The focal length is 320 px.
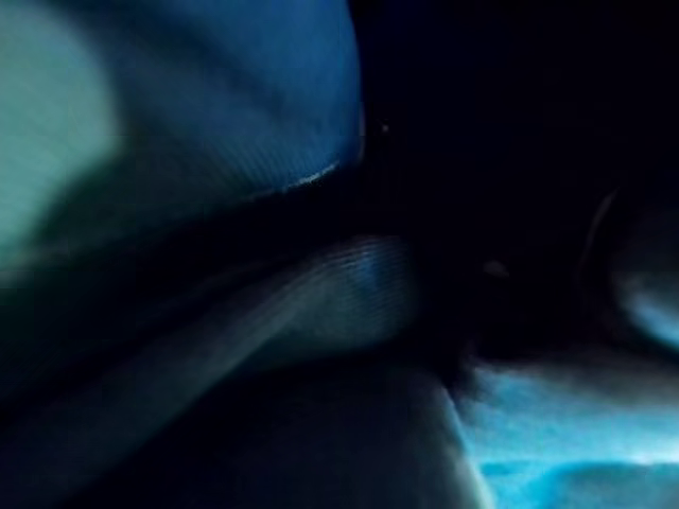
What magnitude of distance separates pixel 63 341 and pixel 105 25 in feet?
0.102

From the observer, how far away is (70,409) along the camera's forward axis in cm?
2.9

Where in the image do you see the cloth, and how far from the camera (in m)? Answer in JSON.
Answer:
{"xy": [213, 159], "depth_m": 0.037}

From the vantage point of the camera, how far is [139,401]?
0.108ft

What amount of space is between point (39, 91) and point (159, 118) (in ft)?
0.042

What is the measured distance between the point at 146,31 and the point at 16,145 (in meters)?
0.017

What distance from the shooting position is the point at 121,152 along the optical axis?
0.113 feet

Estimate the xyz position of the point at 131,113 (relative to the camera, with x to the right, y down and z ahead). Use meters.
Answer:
(-0.022, -0.016, 0.033)

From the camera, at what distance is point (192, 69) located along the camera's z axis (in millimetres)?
35

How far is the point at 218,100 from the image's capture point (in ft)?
0.122

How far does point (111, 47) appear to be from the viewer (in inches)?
1.23

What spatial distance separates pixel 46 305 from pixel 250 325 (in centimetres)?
1.9

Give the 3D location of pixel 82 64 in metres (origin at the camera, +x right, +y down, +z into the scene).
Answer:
(-0.026, -0.019, 0.030)

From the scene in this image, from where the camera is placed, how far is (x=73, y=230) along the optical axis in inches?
1.33

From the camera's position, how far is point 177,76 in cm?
3.4
